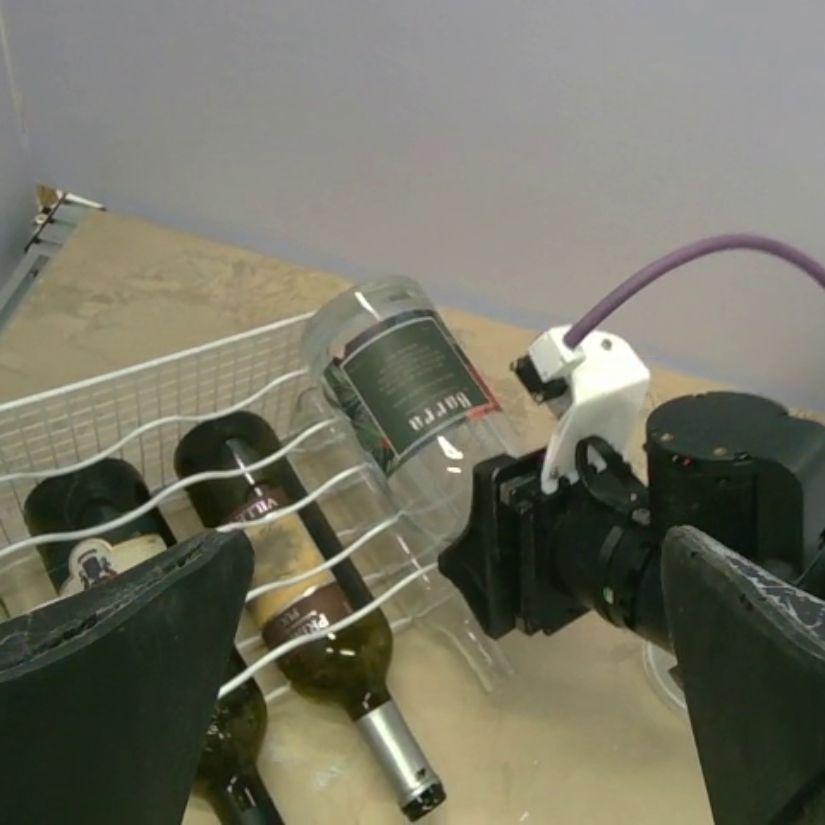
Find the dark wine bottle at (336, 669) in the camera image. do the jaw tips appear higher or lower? higher
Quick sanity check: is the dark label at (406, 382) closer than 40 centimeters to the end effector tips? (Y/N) Y
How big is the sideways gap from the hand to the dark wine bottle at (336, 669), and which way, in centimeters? left: 8.8 centimeters
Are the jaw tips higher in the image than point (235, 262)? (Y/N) N
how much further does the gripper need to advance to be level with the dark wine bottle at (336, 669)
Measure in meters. 0.112 meters
